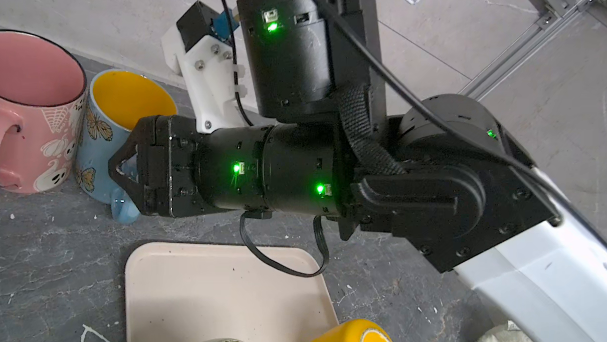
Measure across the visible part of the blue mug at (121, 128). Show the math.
Actual span ≈ 13.3 cm
Opposite edges: (96, 200), (140, 75)
Span in the image = √((140 − 96)² + (200 − 75)²) = 133 px
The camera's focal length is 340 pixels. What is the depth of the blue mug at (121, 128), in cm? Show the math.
Depth = focal length × actual span / span in the image = 340 × 13.3 / 133 = 34.0 cm
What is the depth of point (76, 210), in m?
0.359
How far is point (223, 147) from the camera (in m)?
0.226
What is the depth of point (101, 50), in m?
0.521
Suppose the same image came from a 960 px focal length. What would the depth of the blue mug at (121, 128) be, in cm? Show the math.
Depth = focal length × actual span / span in the image = 960 × 13.3 / 133 = 96.0 cm
